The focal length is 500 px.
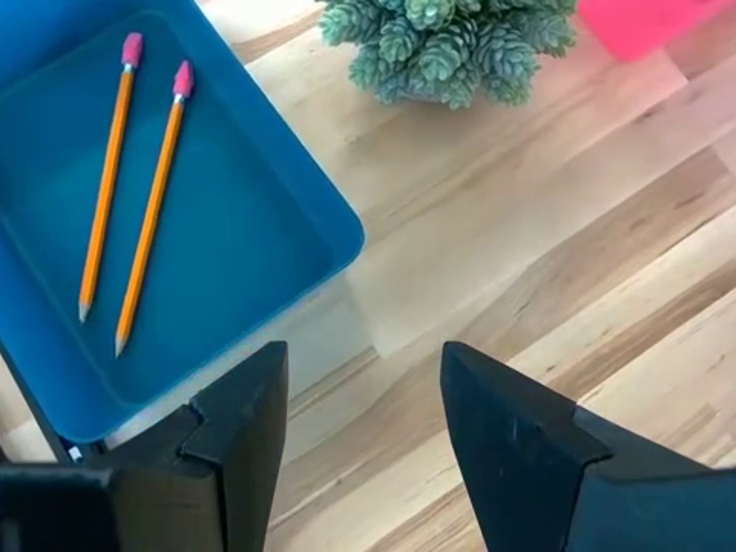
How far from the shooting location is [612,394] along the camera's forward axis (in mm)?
327

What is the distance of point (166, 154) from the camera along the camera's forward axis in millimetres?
320

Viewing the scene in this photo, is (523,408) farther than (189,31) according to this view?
No

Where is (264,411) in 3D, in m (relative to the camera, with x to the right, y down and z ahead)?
(-0.016, 0.021, 0.076)

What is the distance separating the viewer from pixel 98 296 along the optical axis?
0.998ft

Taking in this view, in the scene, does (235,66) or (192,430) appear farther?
(235,66)

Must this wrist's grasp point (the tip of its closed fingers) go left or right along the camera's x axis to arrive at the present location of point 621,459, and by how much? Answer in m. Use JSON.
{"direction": "right", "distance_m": 0.029}

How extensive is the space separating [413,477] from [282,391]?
240mm

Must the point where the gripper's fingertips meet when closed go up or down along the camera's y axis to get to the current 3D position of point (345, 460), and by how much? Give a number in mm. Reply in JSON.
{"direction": "down", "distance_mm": 93}

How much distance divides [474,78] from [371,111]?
95 millimetres

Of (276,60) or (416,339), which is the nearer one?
(416,339)

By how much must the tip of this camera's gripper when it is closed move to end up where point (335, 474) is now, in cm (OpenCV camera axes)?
(-2.2, 10.1, 19.1)

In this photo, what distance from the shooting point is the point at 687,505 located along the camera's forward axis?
4.7 cm

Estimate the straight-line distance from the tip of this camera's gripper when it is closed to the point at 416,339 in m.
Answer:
0.214

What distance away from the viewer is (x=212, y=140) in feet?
1.082

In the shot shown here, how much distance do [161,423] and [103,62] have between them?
1.153 feet

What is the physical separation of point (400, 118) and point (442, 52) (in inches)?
4.06

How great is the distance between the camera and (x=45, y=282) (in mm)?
302

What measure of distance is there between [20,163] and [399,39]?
0.854 feet

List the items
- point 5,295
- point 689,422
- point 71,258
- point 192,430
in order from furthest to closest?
point 689,422 > point 71,258 > point 5,295 > point 192,430

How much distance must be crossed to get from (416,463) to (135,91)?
0.309m

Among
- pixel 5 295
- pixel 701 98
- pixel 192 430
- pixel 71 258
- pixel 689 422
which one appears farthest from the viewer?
pixel 701 98

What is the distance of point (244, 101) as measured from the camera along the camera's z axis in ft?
1.007

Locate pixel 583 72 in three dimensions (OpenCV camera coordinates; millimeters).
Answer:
(152, -145, 367)

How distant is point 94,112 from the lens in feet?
1.065

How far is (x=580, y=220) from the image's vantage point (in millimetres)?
347

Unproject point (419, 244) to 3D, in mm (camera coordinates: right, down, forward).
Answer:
(33, -21, 333)
